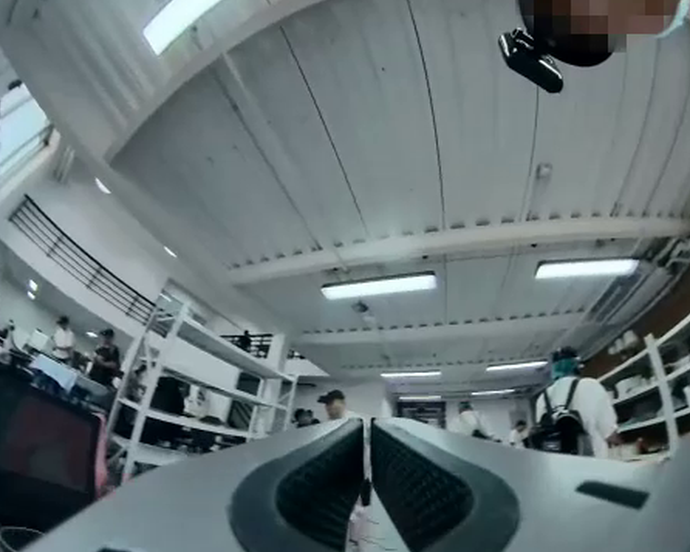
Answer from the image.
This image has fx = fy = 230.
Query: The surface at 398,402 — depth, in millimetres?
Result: About 5742 millimetres
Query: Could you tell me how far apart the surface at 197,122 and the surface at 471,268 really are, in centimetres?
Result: About 299 centimetres
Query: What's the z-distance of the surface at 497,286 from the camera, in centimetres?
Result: About 265 centimetres
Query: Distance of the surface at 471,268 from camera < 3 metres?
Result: Yep
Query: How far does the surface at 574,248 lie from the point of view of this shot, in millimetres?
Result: About 1927 millimetres
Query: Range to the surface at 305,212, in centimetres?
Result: About 219 centimetres
